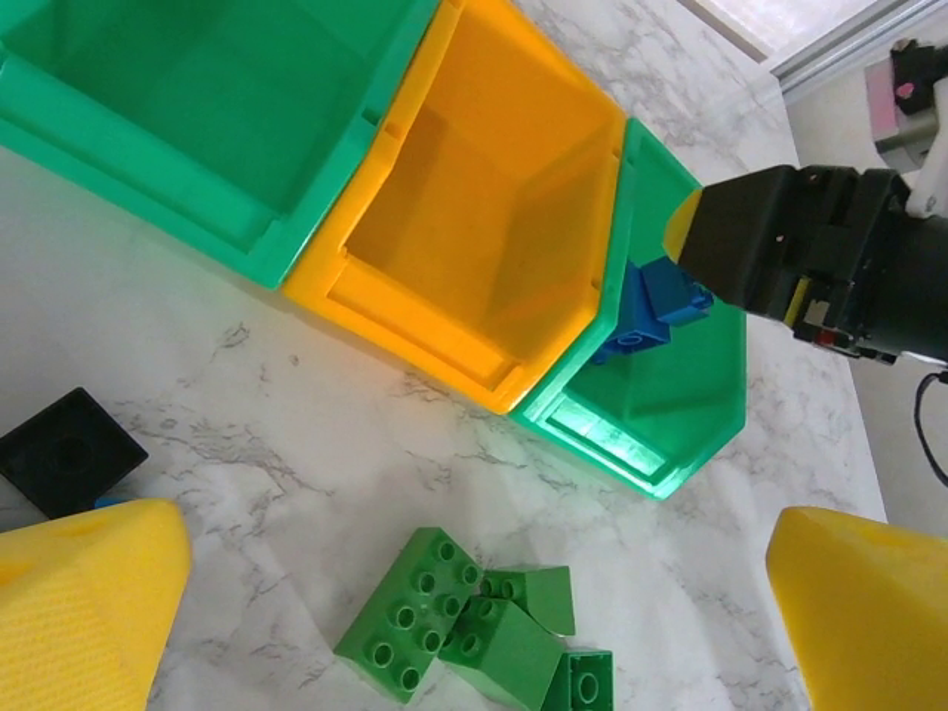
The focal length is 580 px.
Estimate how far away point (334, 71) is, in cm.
30.6
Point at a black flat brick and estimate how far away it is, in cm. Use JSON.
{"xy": [67, 451], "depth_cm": 18.1}
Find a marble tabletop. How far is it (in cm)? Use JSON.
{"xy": [296, 445], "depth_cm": 24.8}
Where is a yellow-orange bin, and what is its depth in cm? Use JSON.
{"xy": [489, 221], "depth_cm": 34.8}
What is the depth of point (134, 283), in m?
0.226
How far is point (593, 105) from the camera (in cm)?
31.8
